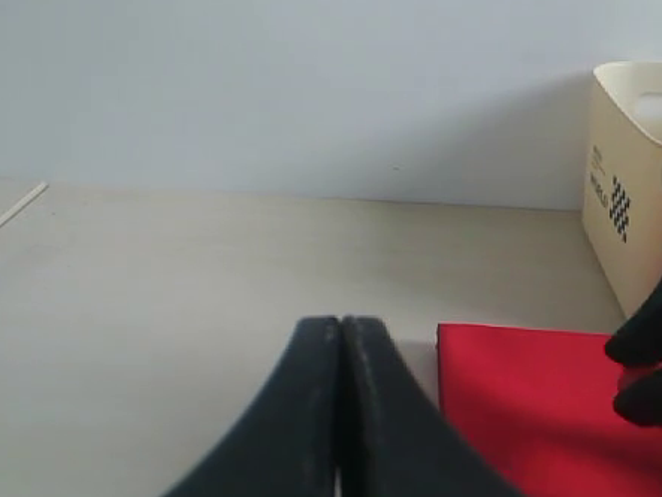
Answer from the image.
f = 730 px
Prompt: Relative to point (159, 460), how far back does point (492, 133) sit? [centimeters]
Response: 23.9

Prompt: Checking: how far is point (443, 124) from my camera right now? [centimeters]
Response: 63.5

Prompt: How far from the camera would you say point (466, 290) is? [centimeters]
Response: 54.4

